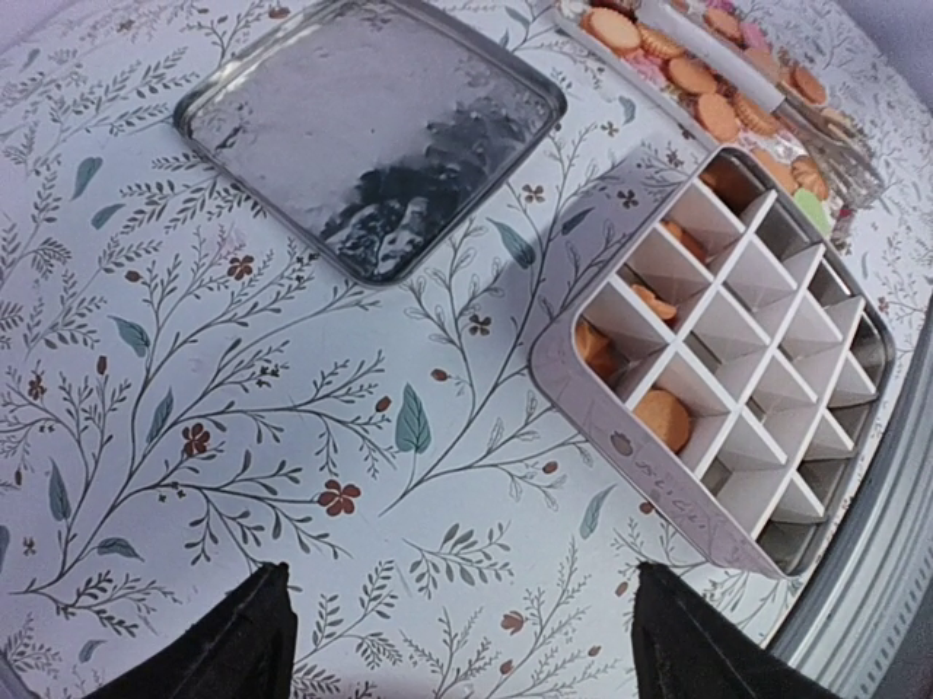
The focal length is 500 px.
**Determine the vector, in inches, from the camera's origin to the orange cookie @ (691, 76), with components along x right, y down, z forward.**
(6.9, -8.1, 12.5)

